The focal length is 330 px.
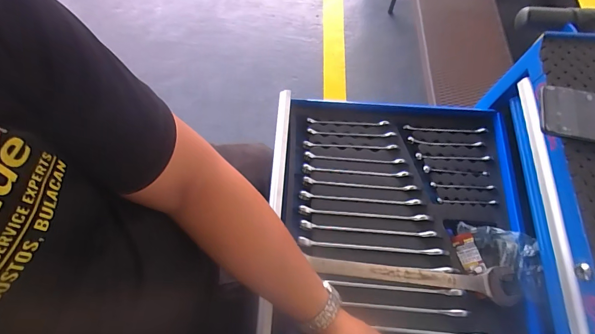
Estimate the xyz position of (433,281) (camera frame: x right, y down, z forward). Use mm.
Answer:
(205, 172, 509)

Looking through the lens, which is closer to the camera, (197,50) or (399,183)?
(399,183)

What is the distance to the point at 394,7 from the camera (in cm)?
179.9

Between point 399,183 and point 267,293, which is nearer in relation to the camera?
point 267,293

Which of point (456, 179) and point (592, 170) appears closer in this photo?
point (592, 170)

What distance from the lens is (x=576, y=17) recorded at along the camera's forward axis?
0.549m

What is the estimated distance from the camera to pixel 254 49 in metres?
1.737

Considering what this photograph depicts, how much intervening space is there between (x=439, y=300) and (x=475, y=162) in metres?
0.249

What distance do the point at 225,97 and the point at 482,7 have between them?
1.168 meters

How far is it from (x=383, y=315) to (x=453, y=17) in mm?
1204

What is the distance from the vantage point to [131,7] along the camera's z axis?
74.94 inches

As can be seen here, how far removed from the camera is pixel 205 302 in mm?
432

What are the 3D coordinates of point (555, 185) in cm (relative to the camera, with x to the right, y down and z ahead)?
(34.0, 2.4, 44.6)

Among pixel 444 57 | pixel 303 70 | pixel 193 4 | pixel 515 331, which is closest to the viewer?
pixel 515 331

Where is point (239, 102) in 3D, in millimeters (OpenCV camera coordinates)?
(-297, -328, 1674)

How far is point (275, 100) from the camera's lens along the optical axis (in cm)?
160.4

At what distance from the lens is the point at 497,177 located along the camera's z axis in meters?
0.582

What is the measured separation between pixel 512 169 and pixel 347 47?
1.401 metres

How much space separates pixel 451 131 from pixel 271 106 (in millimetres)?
1083

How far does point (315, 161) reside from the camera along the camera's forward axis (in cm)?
60.0

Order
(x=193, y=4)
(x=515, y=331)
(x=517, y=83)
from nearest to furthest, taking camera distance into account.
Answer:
(x=515, y=331)
(x=517, y=83)
(x=193, y=4)

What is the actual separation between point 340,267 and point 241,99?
1.307m

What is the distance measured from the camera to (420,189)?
0.578 m
